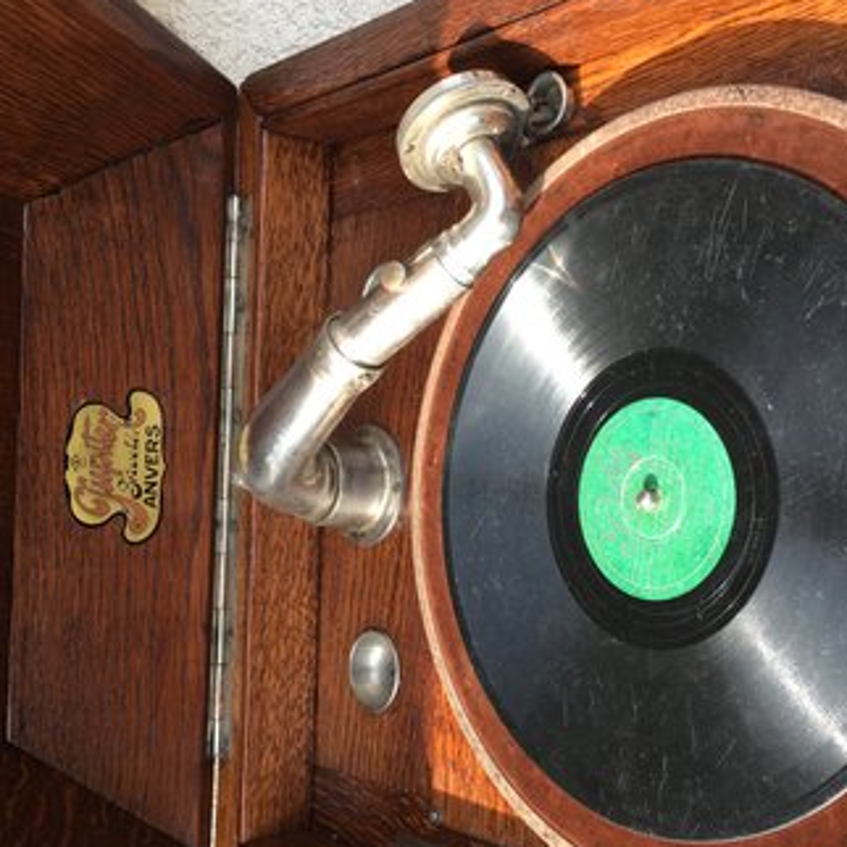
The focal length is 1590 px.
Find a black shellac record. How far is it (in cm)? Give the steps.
Pixel: (756, 480)
Edge pixels: (693, 837), (724, 159)
Size in the image = sqrt((724 - 693)^2 + (837 - 159)^2) = 679 px
Real size: about 24.4 cm
Depth = focal length * real size / size in the image = 1590 * 24.4 / 679 = 57.1 cm
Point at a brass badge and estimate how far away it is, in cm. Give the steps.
Pixel: (117, 466)
Edge pixels: (124, 537), (135, 390)
Size in the image = sqrt((135 - 124)^2 + (537 - 390)^2) = 147 px
Real size: about 7.2 cm
Depth = focal length * real size / size in the image = 1590 * 7.2 / 147 = 77.9 cm
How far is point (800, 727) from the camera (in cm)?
54.5
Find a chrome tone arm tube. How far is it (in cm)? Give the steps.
Pixel: (387, 319)
Edge pixels: (293, 514), (503, 82)
Size in the image = sqrt((503 - 293)^2 + (514 - 82)^2) = 480 px
Real size: about 18.8 cm
Depth = focal length * real size / size in the image = 1590 * 18.8 / 480 = 62.3 cm
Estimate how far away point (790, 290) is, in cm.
55.0
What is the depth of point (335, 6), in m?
0.91
